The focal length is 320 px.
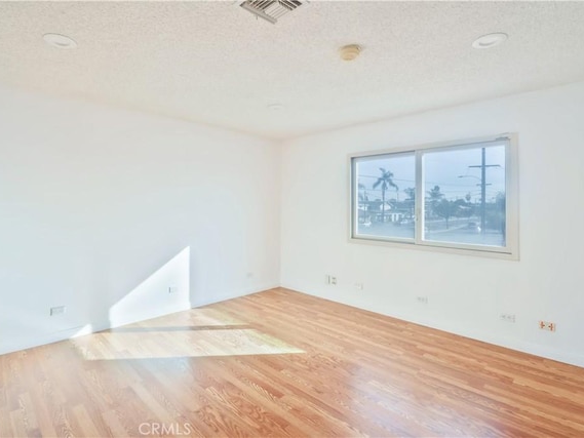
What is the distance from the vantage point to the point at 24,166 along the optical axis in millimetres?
3080

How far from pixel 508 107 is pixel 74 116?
4.49 meters

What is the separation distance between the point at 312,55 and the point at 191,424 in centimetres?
269

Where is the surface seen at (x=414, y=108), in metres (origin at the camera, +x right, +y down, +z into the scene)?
(1.40, -1.27, 3.68)

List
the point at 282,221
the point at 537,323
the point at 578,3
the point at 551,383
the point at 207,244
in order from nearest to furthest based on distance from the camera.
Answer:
1. the point at 578,3
2. the point at 551,383
3. the point at 537,323
4. the point at 207,244
5. the point at 282,221

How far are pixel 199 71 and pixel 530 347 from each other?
3978 millimetres

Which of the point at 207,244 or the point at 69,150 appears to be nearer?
the point at 69,150

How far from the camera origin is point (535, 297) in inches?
123

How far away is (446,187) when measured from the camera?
3.77m

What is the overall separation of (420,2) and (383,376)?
266 centimetres

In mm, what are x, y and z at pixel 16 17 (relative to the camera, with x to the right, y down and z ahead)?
(-1635, -1194, 1889)

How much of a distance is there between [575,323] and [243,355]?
3052 millimetres

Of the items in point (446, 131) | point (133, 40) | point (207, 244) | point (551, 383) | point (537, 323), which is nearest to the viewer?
point (133, 40)

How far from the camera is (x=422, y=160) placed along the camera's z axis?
3.94m

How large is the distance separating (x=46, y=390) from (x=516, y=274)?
427 centimetres

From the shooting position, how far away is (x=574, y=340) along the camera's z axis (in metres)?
2.91

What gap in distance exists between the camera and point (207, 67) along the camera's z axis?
255 cm

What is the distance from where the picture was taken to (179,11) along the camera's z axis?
183 cm

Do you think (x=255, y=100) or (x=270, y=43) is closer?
(x=270, y=43)

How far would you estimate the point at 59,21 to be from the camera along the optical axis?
191 centimetres

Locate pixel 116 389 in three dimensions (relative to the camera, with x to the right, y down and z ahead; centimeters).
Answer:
(-135, 131, 245)

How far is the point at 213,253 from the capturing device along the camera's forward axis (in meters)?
4.68

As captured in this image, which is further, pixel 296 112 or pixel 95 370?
pixel 296 112
